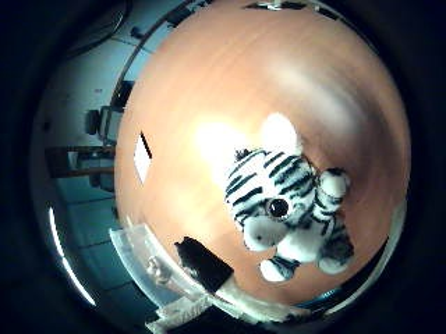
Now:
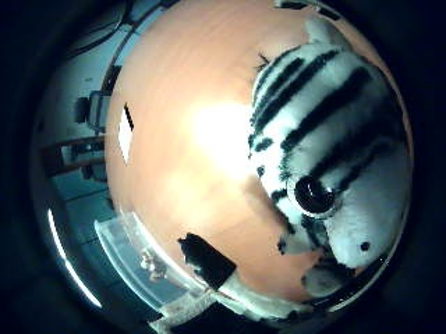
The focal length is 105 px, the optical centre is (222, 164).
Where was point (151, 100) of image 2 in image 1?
[168, 141]
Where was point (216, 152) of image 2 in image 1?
[216, 190]
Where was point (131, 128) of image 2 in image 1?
[149, 157]
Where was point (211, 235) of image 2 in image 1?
[211, 242]
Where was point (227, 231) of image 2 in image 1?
[222, 239]
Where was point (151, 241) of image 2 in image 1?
[159, 250]
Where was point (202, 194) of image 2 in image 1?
[207, 214]
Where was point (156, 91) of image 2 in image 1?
[172, 135]
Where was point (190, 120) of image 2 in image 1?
[199, 166]
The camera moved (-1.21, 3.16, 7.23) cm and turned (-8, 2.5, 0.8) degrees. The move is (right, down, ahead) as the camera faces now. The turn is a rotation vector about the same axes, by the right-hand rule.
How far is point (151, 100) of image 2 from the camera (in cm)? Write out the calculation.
In image 1: (168, 141)
Lens distortion: too large to triangulate
Depth by eye ≈ 15.5 cm
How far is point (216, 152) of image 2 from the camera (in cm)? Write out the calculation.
In image 1: (216, 190)
Lens distortion: small
Without the rotation = (216, 190) rotated by (8, -2.5, -0.8) degrees = (212, 175)
Disparity in y = 175 - 152 = 23 px
Pixels from centre = 175 - 164 = 11 px
Depth = (focal length * move down - pixels from centre * move ahead) / disparity = (105 * 3.16 - 11 * 7.23) / 23 = (331.8 - 79.53) / 23 = 252.27 / 23 = 11.0 cm
